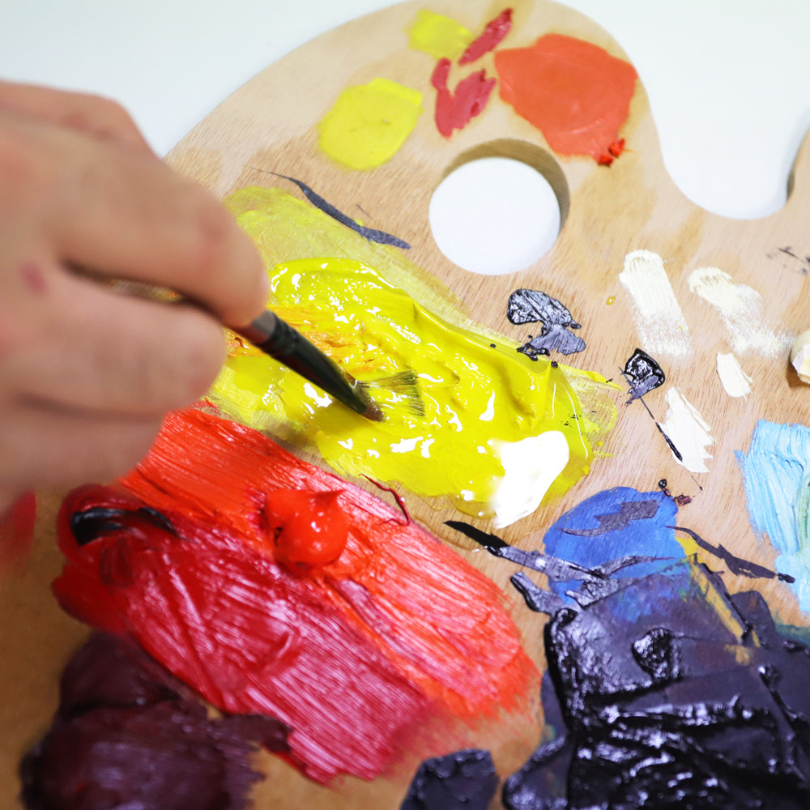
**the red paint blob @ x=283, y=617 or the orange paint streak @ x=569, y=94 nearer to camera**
The red paint blob

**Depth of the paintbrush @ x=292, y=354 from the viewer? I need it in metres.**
0.188 metres

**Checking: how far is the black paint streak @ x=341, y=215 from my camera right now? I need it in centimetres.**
23.3 centimetres

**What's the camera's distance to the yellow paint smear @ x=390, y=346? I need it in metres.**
0.221 metres

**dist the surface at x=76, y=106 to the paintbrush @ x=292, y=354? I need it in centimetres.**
5.8 centimetres

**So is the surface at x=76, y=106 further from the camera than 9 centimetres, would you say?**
Yep

